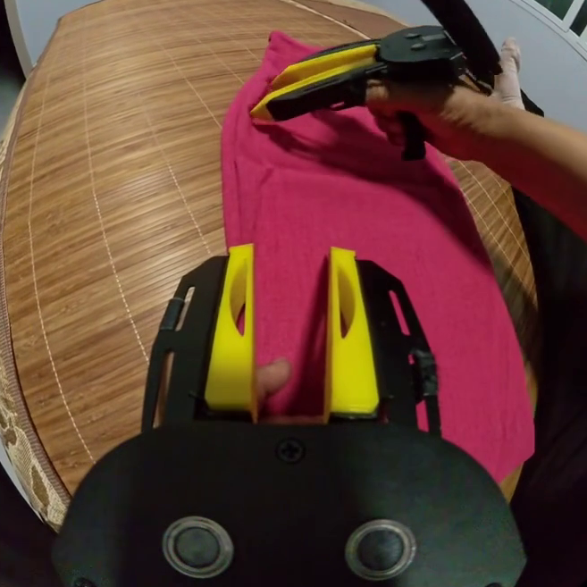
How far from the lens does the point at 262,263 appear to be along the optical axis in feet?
0.597

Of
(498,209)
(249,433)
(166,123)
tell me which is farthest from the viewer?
(498,209)

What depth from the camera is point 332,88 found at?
0.148 metres

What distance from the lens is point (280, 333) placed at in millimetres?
171

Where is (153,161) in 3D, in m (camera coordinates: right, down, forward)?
(-0.139, -0.125, 0.200)

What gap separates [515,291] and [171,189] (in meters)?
0.423

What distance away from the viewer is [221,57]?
11.20 inches

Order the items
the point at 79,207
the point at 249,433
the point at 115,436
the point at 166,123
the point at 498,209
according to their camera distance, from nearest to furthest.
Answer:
the point at 249,433, the point at 115,436, the point at 79,207, the point at 166,123, the point at 498,209

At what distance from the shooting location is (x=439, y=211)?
245 millimetres

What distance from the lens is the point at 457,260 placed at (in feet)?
0.758

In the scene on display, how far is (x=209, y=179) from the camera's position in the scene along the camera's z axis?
208mm

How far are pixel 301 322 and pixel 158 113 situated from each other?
0.284m

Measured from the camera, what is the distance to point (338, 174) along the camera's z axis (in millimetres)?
229

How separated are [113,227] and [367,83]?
0.236 meters

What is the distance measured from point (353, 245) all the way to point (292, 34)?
56.0cm

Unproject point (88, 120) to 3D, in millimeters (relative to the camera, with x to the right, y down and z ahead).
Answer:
(-254, -200, 195)

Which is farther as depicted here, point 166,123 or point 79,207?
point 166,123

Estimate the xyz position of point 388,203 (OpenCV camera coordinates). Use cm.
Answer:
(9.6, -8.8, 23.1)

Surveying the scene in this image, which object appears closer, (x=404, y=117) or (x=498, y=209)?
(x=404, y=117)

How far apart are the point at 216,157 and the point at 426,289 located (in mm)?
238

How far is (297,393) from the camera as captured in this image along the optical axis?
0.160 meters

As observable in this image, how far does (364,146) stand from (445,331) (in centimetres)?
21.2

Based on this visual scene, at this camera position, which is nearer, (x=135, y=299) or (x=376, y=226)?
(x=135, y=299)
